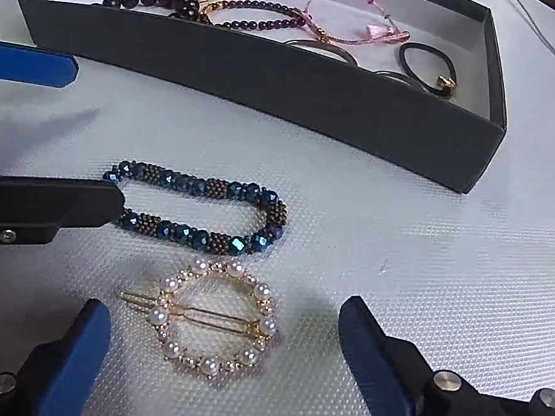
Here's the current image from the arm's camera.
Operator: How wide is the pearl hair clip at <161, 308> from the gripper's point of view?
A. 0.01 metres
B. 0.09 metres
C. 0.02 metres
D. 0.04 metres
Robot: D. 0.04 metres
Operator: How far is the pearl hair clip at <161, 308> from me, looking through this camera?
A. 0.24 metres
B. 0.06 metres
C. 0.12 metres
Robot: C. 0.12 metres
